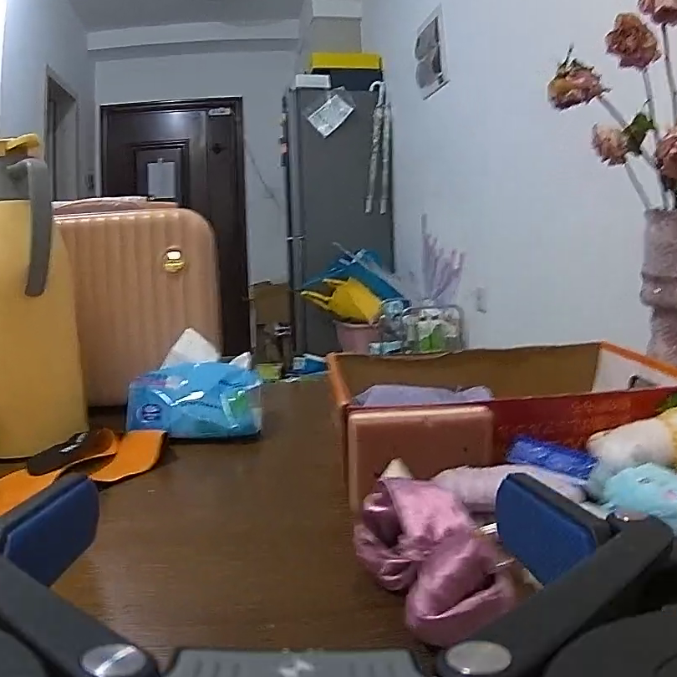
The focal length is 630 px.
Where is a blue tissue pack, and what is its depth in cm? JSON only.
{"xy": [194, 409], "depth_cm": 61.5}
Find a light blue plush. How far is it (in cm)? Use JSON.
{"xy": [665, 500], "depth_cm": 33.8}
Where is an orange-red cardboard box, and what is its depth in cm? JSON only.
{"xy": [511, 415], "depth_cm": 46.7}
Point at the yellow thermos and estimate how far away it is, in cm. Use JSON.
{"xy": [4, 310], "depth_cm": 54.1}
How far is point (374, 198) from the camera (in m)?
3.402
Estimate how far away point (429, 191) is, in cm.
276.7
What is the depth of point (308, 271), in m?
3.423
